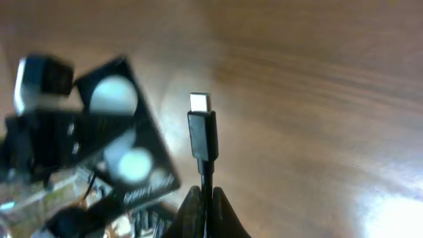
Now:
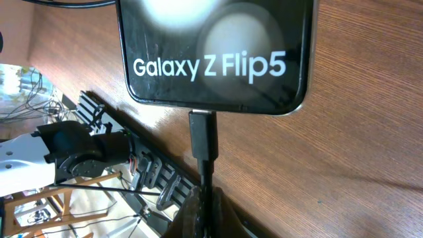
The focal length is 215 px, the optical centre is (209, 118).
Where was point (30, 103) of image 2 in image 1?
hidden
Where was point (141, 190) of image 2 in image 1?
[140, 234]
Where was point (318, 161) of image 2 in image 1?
[249, 197]
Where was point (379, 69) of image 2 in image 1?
[265, 126]
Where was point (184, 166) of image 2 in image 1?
[165, 209]
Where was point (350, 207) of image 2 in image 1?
[280, 228]
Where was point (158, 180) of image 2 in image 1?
[150, 224]
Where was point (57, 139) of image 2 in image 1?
[59, 226]
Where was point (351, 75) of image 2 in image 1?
[249, 132]
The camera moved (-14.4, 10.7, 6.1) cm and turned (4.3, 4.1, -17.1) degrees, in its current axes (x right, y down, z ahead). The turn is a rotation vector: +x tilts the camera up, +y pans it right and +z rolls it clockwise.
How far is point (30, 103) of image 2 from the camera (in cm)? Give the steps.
Match in image 1: hidden, so can't triangulate
Depth by eye ≈ 214.2 cm
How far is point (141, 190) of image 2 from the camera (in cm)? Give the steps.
Match in image 1: (140, 234)
Lens distortion: small
With the camera's turn undone = (140, 234) rotated by (-4.3, -4.1, 17.1) degrees = (83, 230)
Parallax in x = 83 − 141 = -58 px
Pixels from centre = 83 − 209 = -126 px
Depth = (focal length × move right − pixels from centre × move ahead) / parallax = (215 × (-14.4) − (-126) × 6.1) / (-58) = (-3096 − (-768.6)) / (-58) = -2327.4 / (-58) = 40.1 cm
